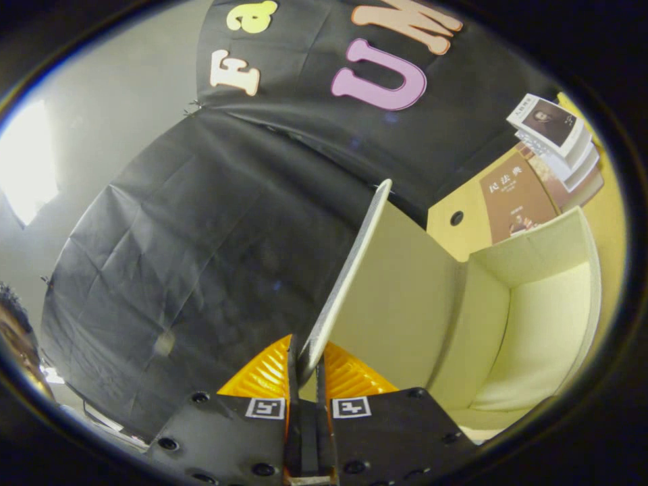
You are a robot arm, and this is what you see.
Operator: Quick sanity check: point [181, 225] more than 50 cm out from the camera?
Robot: yep
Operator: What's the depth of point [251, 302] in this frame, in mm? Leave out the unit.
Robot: 729
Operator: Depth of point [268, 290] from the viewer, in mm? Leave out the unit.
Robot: 758
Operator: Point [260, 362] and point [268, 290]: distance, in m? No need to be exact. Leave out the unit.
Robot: 0.69
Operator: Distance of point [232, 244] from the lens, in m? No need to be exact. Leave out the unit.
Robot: 0.81
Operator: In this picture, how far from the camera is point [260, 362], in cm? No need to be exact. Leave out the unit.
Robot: 10
